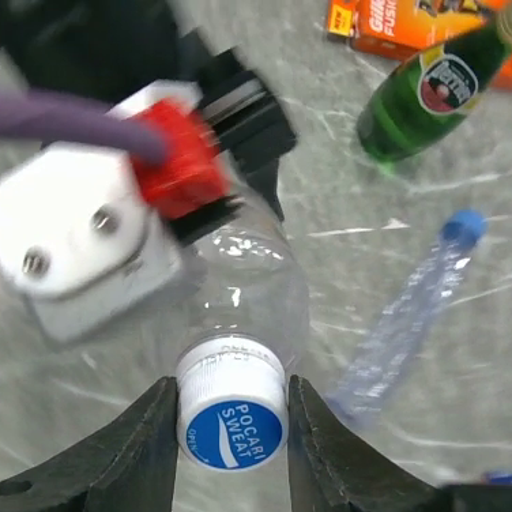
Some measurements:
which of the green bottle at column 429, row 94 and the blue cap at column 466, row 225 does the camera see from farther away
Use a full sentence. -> Out of the green bottle at column 429, row 94 and the blue cap at column 466, row 225, the one further from the camera is the blue cap.
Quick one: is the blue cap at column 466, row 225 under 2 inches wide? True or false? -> True
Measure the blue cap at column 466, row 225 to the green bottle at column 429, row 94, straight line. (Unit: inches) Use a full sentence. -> The blue cap at column 466, row 225 and the green bottle at column 429, row 94 sit about 5.3 inches from each other.
